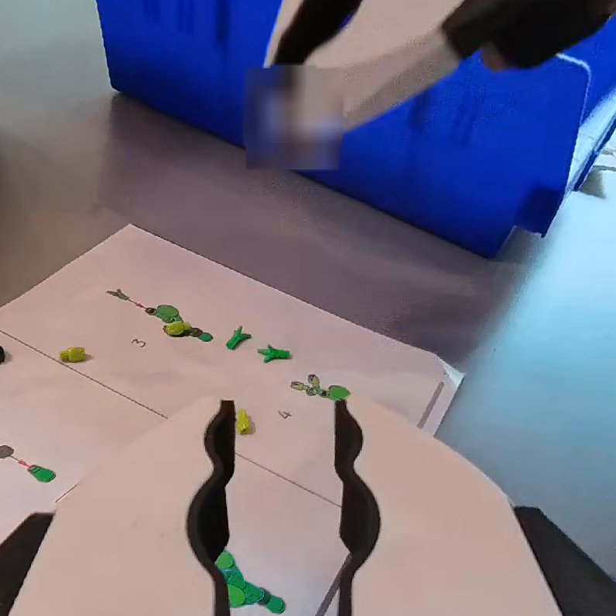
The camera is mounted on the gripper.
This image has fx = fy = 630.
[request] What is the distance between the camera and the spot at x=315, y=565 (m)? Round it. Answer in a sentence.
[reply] The spot at x=315, y=565 sits 0.19 meters from the camera.
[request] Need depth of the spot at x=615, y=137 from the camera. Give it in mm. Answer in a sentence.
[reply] The camera is separated from the spot at x=615, y=137 by 535 millimeters.
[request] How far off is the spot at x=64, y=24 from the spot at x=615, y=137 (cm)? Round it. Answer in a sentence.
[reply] The distance from the spot at x=615, y=137 to the spot at x=64, y=24 is 42 centimeters.
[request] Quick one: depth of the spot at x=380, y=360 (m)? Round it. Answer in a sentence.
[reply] From the lens, the spot at x=380, y=360 is about 0.27 meters away.
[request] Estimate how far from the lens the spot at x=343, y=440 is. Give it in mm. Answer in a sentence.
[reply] The distance between the lens and the spot at x=343, y=440 is 121 millimeters.
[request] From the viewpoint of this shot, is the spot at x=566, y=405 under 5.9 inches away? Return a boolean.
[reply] false
